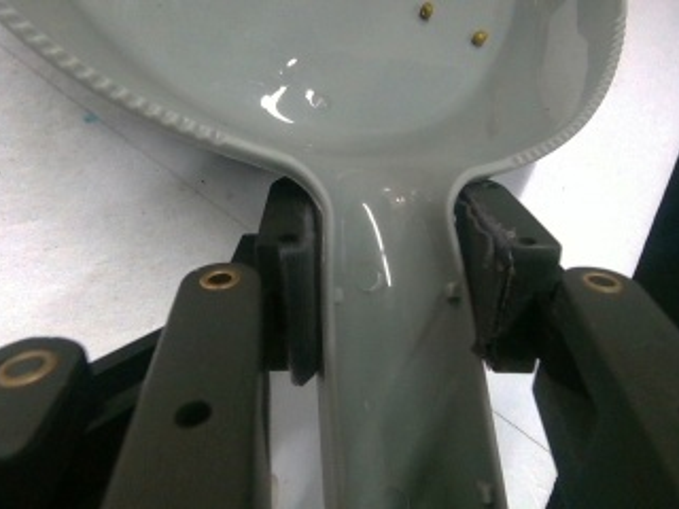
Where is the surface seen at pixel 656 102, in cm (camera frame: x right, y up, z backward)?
(12.4, 5.9, -17.5)

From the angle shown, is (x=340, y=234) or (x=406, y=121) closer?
(x=340, y=234)

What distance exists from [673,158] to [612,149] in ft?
0.106

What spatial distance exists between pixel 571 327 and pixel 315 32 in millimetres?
98

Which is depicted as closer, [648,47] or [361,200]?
[361,200]

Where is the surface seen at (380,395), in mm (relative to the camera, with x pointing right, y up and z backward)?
(7, -24, -78)

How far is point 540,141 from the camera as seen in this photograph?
4.08 inches

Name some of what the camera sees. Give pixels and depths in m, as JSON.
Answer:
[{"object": "dustpan", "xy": [329, 73], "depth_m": 0.122}]

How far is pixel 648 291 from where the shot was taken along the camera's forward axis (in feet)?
0.852

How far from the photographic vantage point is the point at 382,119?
4.90 inches

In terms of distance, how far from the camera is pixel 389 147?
0.392 feet

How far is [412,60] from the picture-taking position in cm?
13.2

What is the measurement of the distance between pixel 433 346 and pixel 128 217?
75 millimetres

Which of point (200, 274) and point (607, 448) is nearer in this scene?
point (607, 448)

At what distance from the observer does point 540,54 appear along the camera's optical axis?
0.439 ft

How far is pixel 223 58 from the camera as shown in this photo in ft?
0.365

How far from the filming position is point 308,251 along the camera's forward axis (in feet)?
0.254
